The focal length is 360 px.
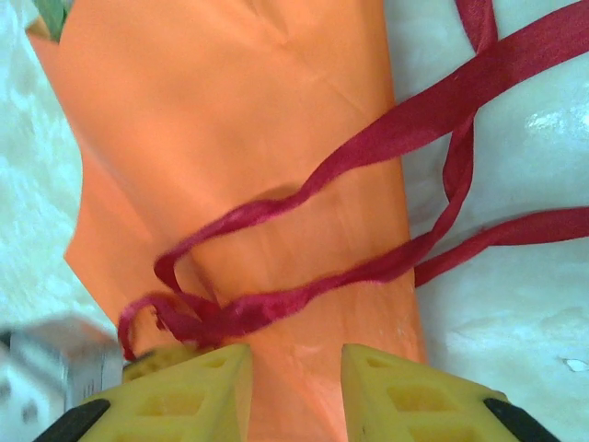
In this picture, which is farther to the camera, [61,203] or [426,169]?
[61,203]

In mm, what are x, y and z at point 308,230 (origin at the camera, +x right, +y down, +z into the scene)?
(6, 3, 165)

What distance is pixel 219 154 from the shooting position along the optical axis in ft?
0.542

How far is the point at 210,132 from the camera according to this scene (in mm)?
163

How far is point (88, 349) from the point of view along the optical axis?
0.468ft

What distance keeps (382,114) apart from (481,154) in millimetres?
53

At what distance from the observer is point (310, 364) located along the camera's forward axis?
186 millimetres

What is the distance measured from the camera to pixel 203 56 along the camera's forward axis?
0.499 feet

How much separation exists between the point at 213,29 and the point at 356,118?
0.227 ft

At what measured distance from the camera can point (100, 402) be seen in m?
0.063

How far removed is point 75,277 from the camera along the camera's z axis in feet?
1.129

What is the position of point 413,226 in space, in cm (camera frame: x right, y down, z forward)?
(6.2, 0.1, 18.8)

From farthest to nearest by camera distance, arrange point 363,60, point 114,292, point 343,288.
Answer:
1. point 114,292
2. point 343,288
3. point 363,60

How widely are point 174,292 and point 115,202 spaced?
78 mm

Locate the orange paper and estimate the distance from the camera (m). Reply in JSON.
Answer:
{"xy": [231, 121], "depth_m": 0.159}

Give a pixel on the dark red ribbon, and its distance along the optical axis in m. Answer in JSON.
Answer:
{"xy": [304, 296], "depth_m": 0.174}

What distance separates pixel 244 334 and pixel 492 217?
0.141 m

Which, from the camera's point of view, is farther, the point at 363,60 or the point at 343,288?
the point at 343,288

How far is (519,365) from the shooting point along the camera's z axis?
18.3 centimetres
